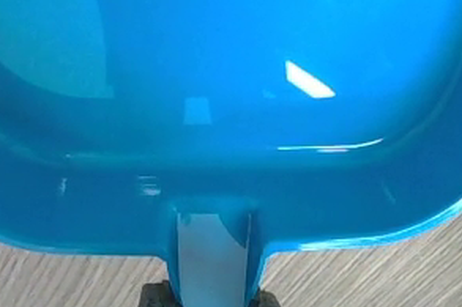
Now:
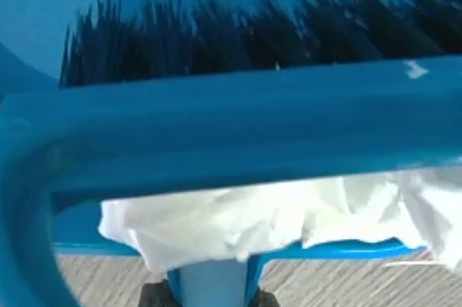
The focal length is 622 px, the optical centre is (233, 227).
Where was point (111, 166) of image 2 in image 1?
moved
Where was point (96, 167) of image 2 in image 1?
moved
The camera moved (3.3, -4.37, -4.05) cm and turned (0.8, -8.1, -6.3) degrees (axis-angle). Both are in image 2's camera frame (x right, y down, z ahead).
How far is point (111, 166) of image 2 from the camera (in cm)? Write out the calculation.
Match in image 1: it moved, so can't triangulate
Depth by eye ≈ 6.0 cm
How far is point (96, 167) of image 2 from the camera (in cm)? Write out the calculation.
Match in image 1: it moved, so can't triangulate
Depth by eye ≈ 6.0 cm
